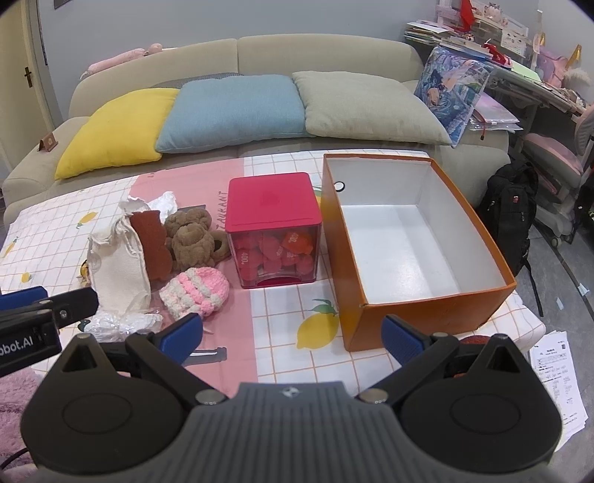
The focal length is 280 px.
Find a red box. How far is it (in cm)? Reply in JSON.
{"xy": [273, 222], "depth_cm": 33.2}
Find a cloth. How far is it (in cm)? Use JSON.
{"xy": [118, 275], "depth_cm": 36.2}
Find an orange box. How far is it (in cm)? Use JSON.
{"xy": [411, 252], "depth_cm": 44.9}
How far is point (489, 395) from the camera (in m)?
0.049
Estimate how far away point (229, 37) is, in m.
1.109
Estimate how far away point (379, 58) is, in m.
1.117
